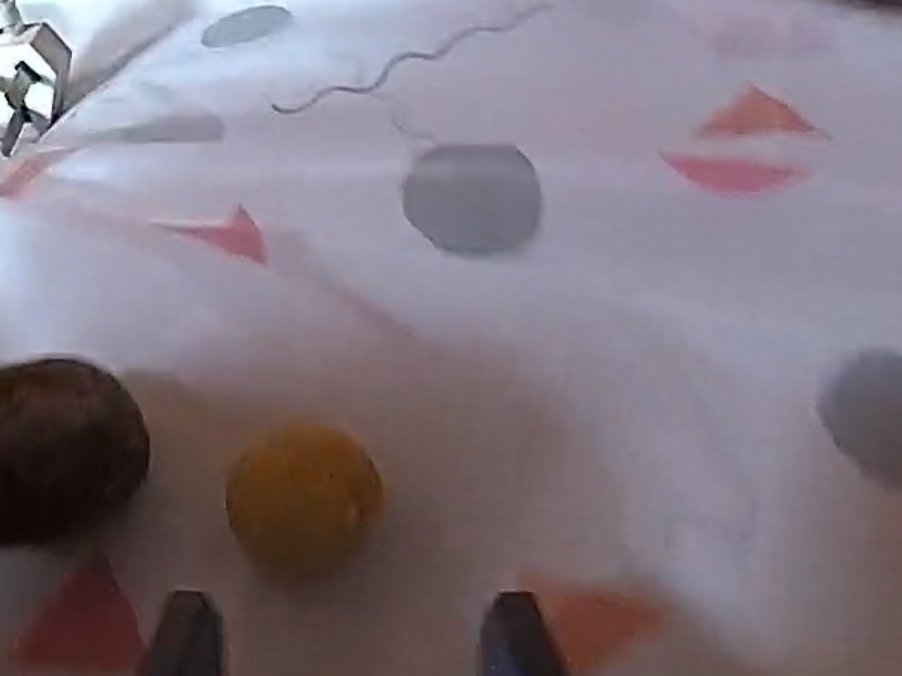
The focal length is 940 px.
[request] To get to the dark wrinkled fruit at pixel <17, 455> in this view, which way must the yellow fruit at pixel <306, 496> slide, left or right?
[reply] Left
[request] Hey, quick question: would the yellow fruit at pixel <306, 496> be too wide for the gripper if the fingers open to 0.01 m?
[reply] Yes
